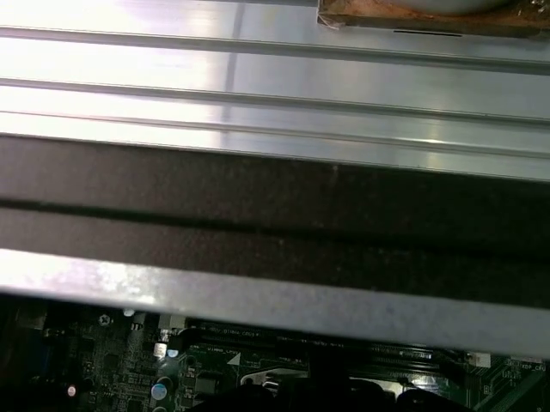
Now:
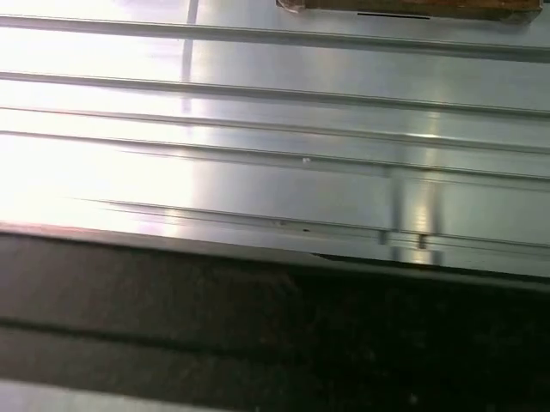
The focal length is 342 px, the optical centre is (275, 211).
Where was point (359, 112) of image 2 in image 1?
[392, 122]
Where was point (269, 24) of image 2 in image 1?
[307, 40]
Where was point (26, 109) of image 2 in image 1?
[77, 116]
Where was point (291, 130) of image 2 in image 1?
[328, 137]
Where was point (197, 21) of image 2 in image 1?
[241, 36]
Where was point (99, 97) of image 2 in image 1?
[146, 105]
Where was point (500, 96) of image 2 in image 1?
[526, 107]
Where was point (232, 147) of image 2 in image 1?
[271, 152]
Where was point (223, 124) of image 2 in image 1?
[263, 131]
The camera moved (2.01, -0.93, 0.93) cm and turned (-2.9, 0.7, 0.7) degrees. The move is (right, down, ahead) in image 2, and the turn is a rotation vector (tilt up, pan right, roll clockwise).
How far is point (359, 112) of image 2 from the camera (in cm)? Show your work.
Match in image 1: (392, 122)
Lens distortion: small
Corrected for the turn = (392, 122) rotated by (2.9, -0.7, -0.7) degrees = (388, 102)
Shift in x = 388 − 359 = 29 px
Pixels from centre = 388 − 275 = 113 px
Depth = (focal length × move right − pixels from centre × move ahead) / shift = (342 × 2.01 − 113 × 0.93) / 29 = (687.42 − 105.09) / 29 = 582.33 / 29 = 20.1 cm
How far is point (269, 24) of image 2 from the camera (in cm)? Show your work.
Match in image 1: (307, 40)
Lens distortion: small
Corrected for the turn = (307, 40) rotated by (2.9, -0.7, -0.7) degrees = (301, 18)
Shift in x = 301 − 269 = 32 px
Pixels from centre = 301 − 275 = 26 px
Depth = (focal length × move right − pixels from centre × move ahead) / shift = (342 × 2.01 − 26 × 0.93) / 32 = (687.42 − 24.18) / 32 = 663.24 / 32 = 20.7 cm
